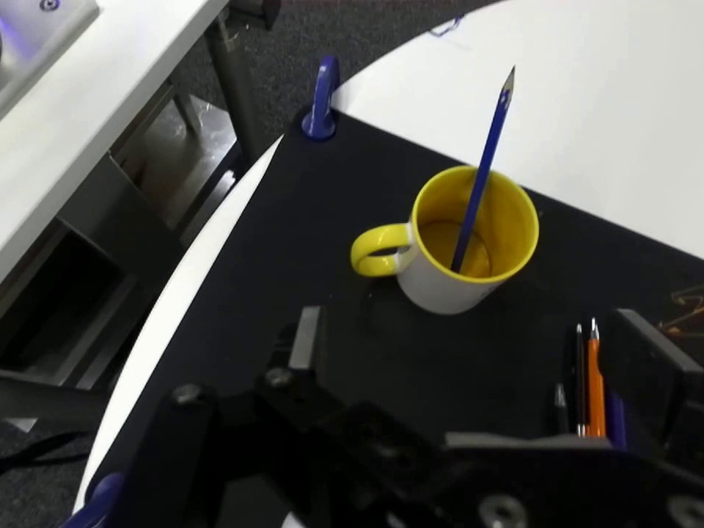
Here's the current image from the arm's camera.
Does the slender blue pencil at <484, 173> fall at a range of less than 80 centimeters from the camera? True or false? true
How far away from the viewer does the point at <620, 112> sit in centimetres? Close to 46.9 centimeters.
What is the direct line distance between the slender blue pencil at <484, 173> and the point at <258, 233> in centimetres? Somewhere around 18.9 centimeters.
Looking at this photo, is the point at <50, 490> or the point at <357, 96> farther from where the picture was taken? My answer is the point at <50, 490>.
